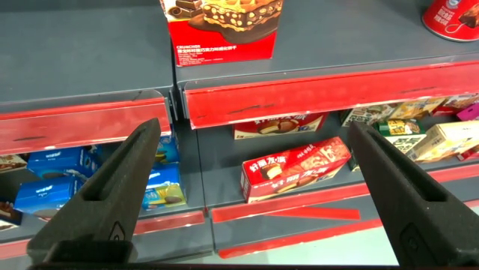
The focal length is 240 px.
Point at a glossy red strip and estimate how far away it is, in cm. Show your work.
Pixel: (228, 104)
Edges: (332, 76), (335, 109)
Apparent size = sqrt((335 - 332)^2 + (109 - 76)^2) = 33 px
Actual size ≈ 3.4 cm
Distance from the camera = focal length * actual size / apparent size = 240 * 3.4 / 33 = 24.7 cm
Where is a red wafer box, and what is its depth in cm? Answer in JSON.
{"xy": [288, 169], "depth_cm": 48.0}
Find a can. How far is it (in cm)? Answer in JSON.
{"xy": [451, 15], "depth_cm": 24.3}
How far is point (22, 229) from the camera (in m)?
0.49
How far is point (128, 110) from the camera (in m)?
0.21
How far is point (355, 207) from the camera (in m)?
0.91
